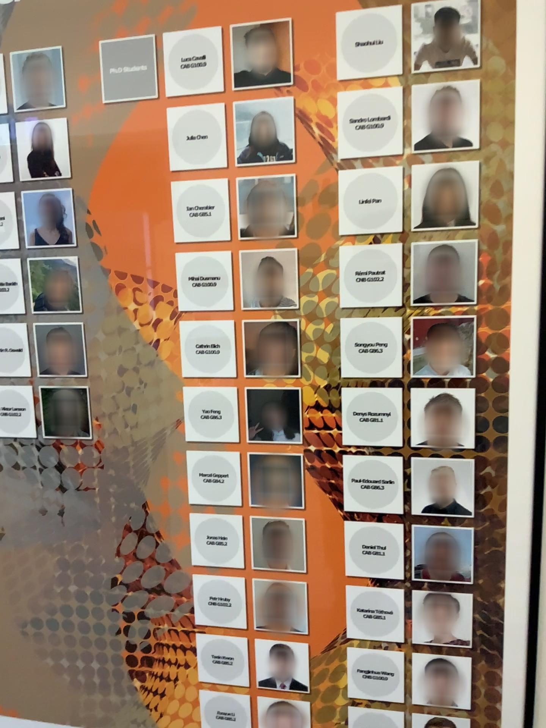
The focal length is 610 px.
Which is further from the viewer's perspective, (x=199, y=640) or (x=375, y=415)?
(x=199, y=640)

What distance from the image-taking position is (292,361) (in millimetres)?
774

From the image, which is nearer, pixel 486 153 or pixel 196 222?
pixel 486 153

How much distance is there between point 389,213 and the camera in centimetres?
73

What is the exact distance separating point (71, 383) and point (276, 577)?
0.39m

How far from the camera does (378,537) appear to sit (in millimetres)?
783

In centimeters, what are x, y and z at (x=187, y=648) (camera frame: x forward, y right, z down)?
(86, -12, 42)

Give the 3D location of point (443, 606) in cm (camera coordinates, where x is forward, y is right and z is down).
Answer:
(78, 22, 32)

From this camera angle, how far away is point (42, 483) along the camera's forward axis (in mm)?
879

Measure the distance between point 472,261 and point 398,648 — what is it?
509mm

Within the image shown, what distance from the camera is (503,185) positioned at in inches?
27.4

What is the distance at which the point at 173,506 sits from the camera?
84 cm

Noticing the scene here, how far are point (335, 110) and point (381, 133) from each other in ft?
0.20

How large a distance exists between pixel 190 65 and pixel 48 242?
0.30m

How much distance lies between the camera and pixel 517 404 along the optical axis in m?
0.73

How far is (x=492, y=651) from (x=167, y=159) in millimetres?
751

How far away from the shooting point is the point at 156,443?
0.83m

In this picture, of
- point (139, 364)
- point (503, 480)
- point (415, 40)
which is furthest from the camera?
point (139, 364)

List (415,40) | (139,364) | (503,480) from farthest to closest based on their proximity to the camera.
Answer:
1. (139,364)
2. (503,480)
3. (415,40)

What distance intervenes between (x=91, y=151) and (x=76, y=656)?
0.73 meters

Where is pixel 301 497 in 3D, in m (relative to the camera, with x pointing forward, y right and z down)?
(0.80, 0.04, 0.19)

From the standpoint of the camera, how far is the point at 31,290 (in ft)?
2.76

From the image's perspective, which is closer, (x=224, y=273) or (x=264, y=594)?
(x=224, y=273)
